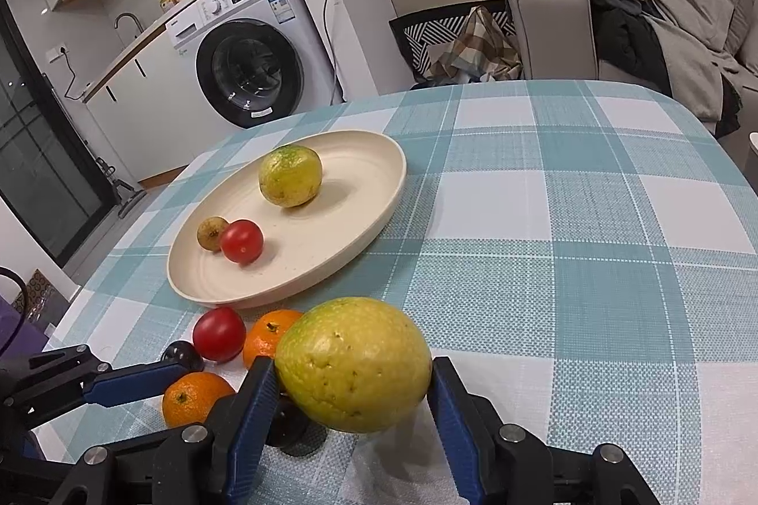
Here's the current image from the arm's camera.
If the arm carries something sideways from the red tomato @ column 219, row 335 to the yellow-green fruit @ column 352, row 361, which direction does it move across the picture, left or right? Right.
If the image is given a quarter turn counterclockwise, would the red tomato @ column 219, row 335 end up above or below the yellow-green fruit @ column 352, row 361? Below.
